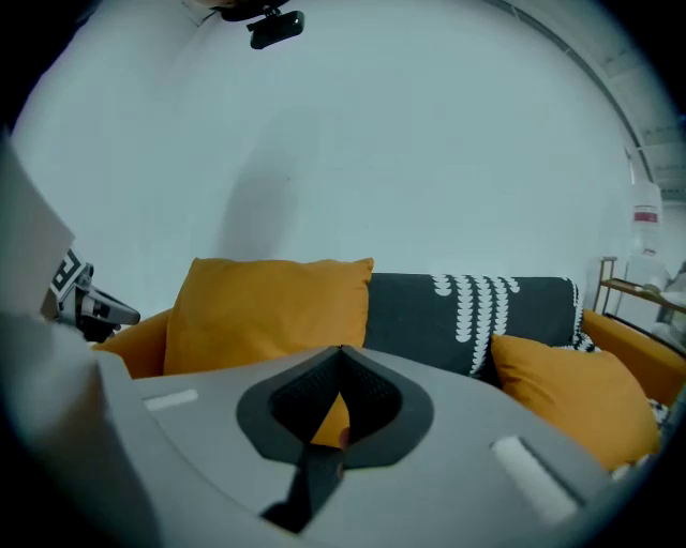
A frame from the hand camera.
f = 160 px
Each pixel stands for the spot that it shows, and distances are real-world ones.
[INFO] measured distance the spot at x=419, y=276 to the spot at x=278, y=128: 616 mm
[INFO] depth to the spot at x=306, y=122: 378 mm
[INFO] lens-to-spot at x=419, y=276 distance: 418 mm
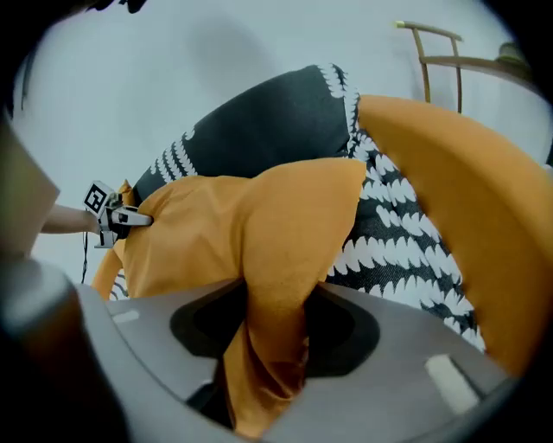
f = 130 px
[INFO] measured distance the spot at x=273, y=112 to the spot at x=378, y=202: 329 mm
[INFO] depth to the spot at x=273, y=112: 290 mm
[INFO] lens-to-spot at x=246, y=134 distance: 326 mm
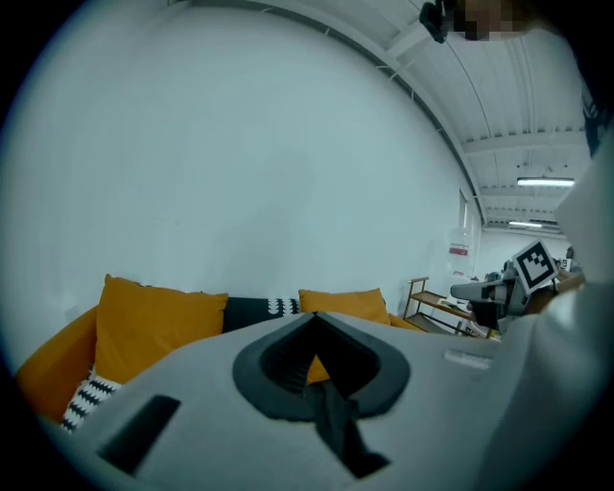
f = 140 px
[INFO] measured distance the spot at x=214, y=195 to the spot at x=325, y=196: 489 mm
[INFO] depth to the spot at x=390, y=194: 865 mm
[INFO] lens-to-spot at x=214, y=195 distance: 492 mm
